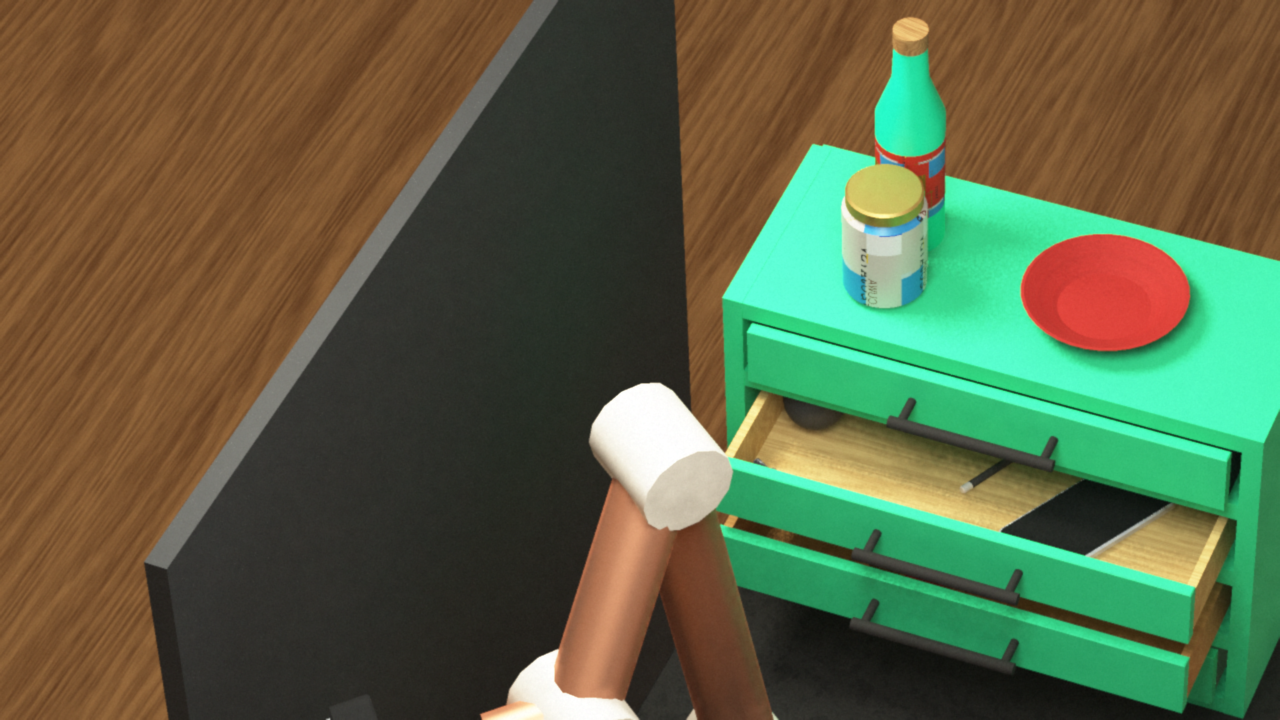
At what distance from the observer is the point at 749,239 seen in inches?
242.68

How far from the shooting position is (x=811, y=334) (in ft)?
13.82

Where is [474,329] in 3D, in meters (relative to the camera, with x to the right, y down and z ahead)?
(-0.144, -0.026, 4.291)

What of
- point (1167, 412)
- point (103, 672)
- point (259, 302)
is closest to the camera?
point (1167, 412)

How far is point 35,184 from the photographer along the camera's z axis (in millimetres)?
6285

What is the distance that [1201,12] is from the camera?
6441 millimetres

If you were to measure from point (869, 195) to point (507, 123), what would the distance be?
323 millimetres

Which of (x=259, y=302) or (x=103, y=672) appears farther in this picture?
(x=259, y=302)

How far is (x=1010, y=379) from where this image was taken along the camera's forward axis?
13.622 ft

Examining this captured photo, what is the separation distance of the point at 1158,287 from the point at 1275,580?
0.959 ft

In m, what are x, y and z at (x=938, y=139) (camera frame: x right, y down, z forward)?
(0.252, -0.186, 4.177)

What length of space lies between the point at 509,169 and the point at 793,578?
0.43m

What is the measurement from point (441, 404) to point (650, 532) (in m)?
0.48

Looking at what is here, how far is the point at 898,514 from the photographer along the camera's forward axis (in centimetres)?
417.9

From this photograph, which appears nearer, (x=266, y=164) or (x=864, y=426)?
(x=864, y=426)

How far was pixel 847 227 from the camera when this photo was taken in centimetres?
416.3

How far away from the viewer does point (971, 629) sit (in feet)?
13.88
